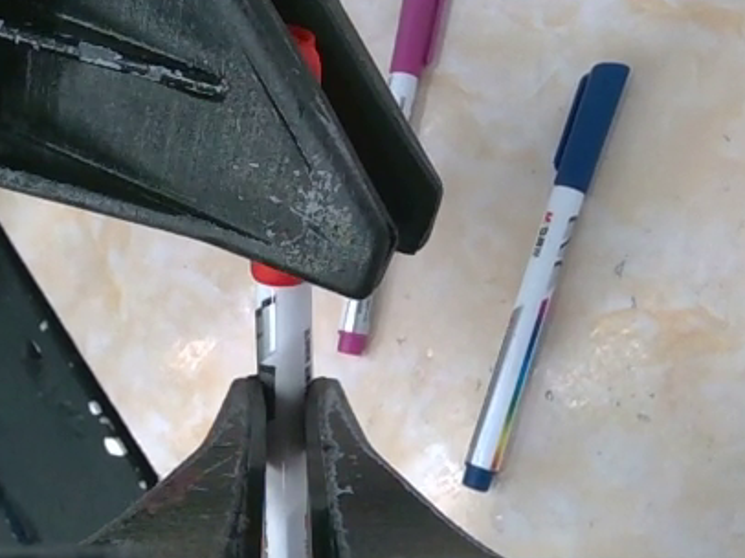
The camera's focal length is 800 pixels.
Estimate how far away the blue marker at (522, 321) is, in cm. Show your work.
Real size: about 14.1 cm
Opposite edges: (468, 486), (609, 63)
Apparent size = sqrt((609 - 468)^2 + (486 - 63)^2) = 446 px
Distance from the camera = focal length * real size / apparent size = 800 * 14.1 / 446 = 25.3 cm
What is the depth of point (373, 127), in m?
0.128
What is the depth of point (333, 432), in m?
0.108
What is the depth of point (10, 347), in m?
0.345
